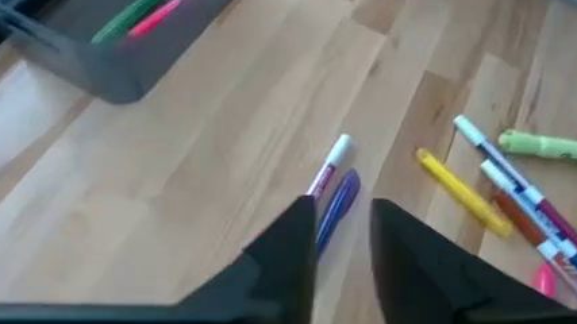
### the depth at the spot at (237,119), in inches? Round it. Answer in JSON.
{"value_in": 14}

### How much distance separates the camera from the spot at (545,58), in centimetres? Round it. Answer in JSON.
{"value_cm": 39}

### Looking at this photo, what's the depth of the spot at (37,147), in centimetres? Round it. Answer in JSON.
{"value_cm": 32}

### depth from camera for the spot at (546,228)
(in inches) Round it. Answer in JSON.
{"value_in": 12}

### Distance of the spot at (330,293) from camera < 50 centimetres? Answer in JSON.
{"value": true}

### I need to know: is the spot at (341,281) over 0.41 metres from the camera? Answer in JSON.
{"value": false}

